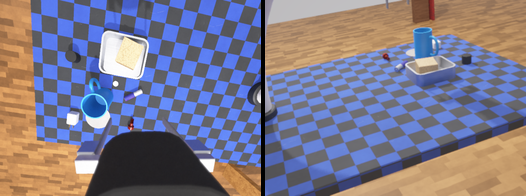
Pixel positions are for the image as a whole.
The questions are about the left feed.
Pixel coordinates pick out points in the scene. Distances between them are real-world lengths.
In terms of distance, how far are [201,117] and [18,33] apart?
60.08 inches

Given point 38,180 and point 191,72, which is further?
point 38,180

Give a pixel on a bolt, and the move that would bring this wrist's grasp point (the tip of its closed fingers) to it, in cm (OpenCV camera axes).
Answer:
(131,125), offset (-0.8, 6.6, 21.4)

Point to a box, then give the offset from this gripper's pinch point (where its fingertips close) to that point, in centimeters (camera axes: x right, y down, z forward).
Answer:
(129, 53), offset (-1.4, -15.4, 12.2)

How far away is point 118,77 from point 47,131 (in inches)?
13.37

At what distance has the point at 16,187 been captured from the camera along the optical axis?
1.281 m

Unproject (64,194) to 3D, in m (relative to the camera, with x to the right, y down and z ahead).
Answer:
(-0.894, 1.295, 1.334)

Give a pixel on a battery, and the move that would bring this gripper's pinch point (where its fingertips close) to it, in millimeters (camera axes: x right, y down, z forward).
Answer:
(133, 95), offset (-1, -44, 187)

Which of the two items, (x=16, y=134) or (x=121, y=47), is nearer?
(x=121, y=47)

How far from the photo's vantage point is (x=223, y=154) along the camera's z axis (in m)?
0.429

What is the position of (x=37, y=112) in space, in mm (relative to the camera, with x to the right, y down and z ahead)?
(-337, 51, 356)

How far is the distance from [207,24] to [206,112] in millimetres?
298

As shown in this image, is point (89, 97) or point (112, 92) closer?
point (89, 97)

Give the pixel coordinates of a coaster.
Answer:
(98, 121)

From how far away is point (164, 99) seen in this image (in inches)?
14.26

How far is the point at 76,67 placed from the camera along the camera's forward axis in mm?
326

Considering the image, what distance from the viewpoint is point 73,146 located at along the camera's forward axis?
1171 millimetres

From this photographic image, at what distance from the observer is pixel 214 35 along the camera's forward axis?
31.8cm

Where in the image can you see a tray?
(111, 52)

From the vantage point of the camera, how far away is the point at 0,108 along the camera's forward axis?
40.87 inches

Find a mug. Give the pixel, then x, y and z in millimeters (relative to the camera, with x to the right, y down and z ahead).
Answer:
(96, 102), at (-118, 15, 339)

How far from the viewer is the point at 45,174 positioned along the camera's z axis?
124.8 centimetres

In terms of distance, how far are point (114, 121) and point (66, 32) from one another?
12.77 inches
